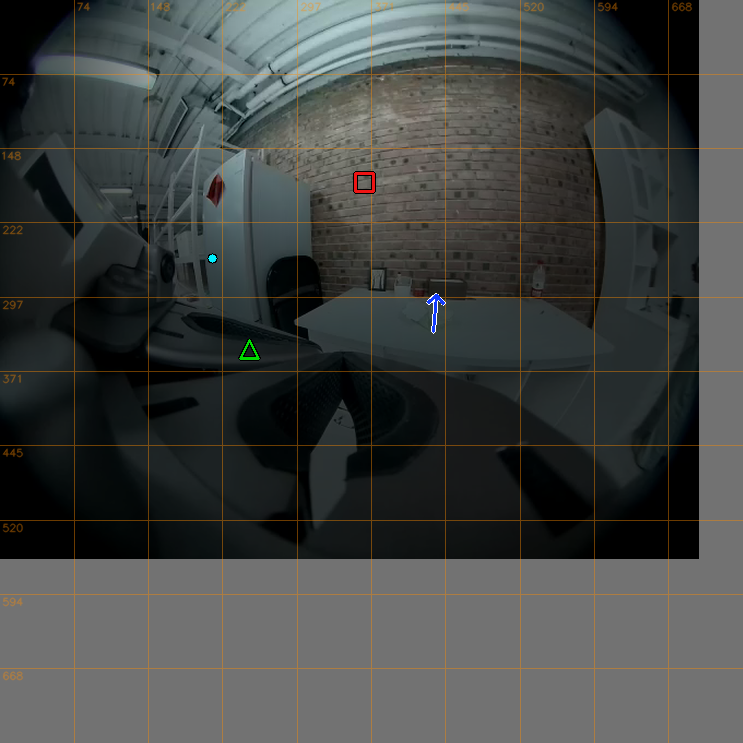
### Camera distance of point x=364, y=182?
98.9cm

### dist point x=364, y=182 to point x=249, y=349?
112.5cm

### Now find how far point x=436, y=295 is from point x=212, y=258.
127.7cm

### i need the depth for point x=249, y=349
7.2cm

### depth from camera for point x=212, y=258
80.9cm

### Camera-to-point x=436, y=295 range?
80.2cm

